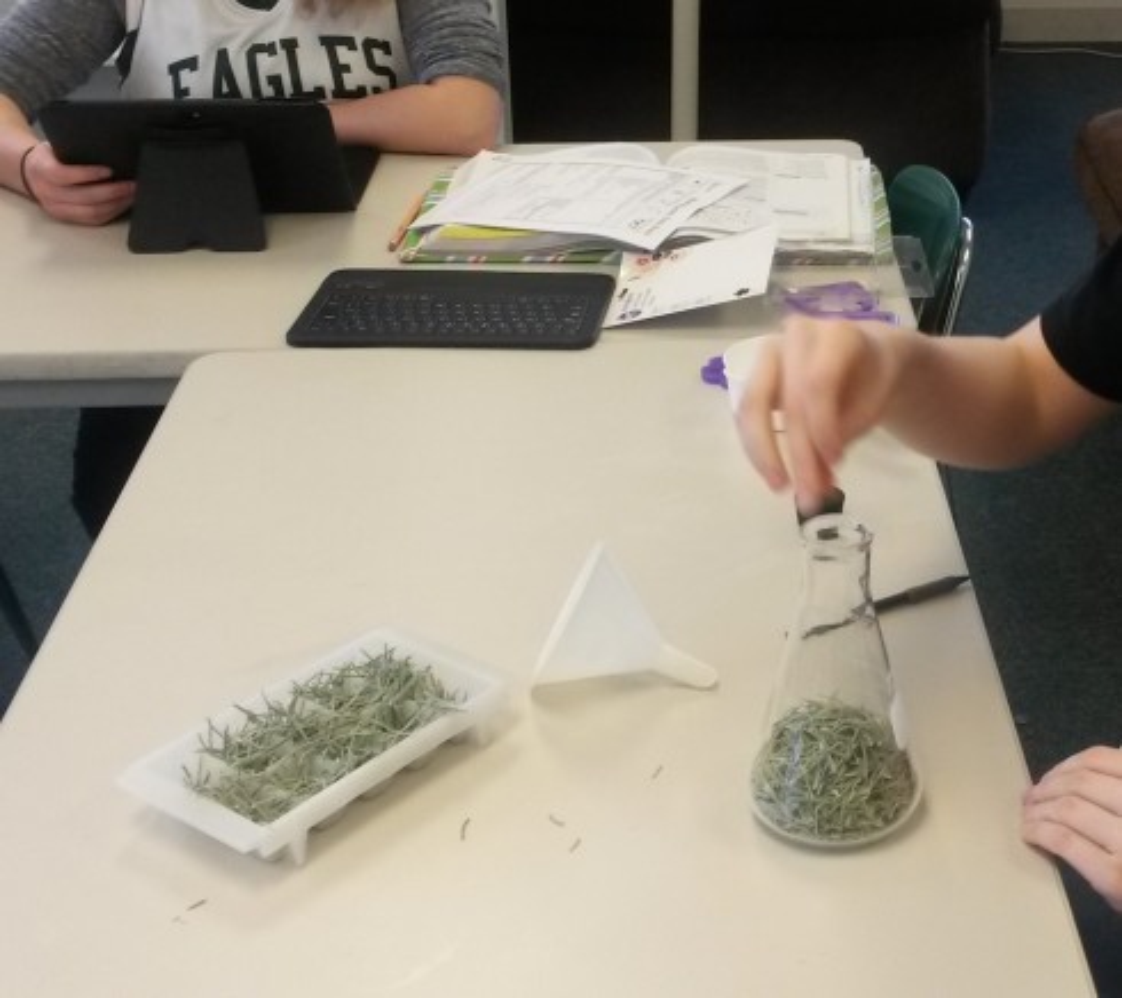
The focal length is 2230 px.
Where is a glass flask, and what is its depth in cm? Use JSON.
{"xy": [834, 708], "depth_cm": 122.4}
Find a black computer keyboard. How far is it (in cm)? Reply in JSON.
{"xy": [456, 310], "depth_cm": 174.0}
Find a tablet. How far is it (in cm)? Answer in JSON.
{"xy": [211, 163], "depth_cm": 187.1}
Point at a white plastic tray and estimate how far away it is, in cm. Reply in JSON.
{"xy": [349, 786], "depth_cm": 122.5}
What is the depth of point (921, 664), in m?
1.328
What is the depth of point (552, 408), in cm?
160.5
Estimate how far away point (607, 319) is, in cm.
173.3
